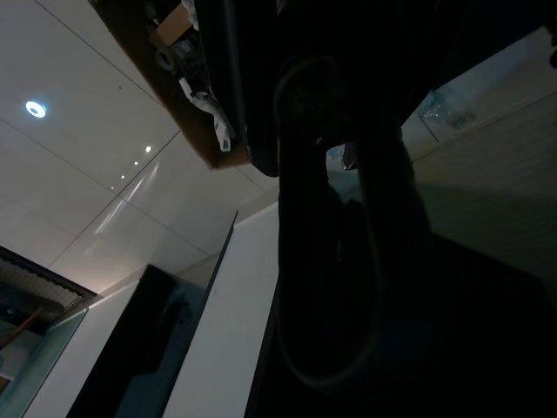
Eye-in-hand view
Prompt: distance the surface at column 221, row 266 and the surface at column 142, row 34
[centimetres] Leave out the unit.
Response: 64.0

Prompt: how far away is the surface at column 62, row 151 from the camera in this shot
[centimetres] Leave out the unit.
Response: 112.9

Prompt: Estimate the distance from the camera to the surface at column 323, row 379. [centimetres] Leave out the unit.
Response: 6.9

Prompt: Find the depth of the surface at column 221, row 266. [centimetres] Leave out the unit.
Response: 104.9

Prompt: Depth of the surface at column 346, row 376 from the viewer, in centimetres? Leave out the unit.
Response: 6.8

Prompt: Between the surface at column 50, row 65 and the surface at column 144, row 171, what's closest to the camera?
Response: surface at column 50, row 65

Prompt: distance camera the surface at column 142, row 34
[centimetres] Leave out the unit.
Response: 69.1

